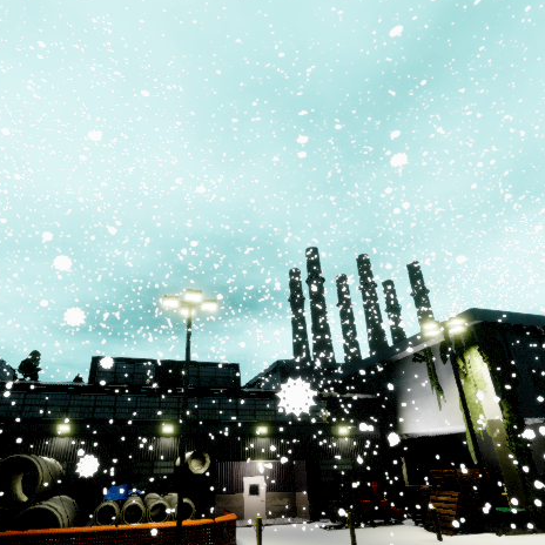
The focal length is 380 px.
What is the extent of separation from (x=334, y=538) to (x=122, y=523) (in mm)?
9699

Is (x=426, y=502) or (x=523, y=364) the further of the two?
(x=523, y=364)

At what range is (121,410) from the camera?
2225cm

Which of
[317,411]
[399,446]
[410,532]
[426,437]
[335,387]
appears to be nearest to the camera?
[410,532]

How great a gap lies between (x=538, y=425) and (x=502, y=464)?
501 cm

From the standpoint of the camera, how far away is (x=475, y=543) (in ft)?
50.4

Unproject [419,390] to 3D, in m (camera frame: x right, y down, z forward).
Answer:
(9.82, 8.13, 25.87)

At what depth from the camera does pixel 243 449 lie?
77.3ft

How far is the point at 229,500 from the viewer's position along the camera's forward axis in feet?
77.6

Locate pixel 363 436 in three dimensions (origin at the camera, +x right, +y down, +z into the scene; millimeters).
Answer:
(6332, 11775, 26742)

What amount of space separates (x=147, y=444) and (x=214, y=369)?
310 inches

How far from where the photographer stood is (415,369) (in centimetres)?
2656

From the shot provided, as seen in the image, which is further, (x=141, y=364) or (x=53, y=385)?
(x=141, y=364)

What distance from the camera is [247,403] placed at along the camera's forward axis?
25128mm

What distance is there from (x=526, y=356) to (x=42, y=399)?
28.5 metres

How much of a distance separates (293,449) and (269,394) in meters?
3.81

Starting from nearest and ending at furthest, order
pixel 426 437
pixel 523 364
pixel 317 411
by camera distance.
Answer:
pixel 523 364 → pixel 317 411 → pixel 426 437

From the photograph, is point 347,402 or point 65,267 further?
point 347,402

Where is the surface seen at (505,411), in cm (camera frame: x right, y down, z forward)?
(1176, 722, 1982)

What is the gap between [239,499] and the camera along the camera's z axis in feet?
78.3

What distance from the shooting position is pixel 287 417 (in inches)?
1009

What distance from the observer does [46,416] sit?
20732 millimetres

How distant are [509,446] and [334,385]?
18.5 m
